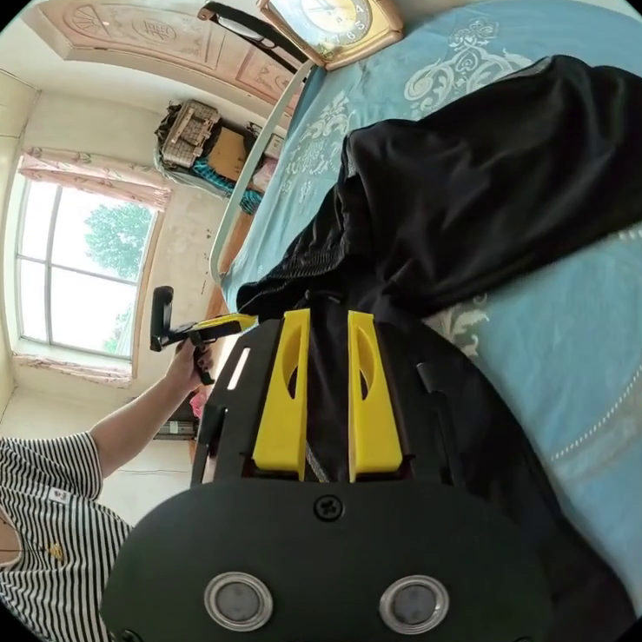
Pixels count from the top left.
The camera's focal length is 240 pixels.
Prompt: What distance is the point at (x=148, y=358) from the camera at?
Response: Around 291.0 centimetres

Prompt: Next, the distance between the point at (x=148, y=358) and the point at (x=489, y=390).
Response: Around 378.4 centimetres

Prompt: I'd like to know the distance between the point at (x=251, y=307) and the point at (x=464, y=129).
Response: Around 44.1 centimetres

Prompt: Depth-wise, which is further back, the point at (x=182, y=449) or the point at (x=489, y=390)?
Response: The point at (x=182, y=449)

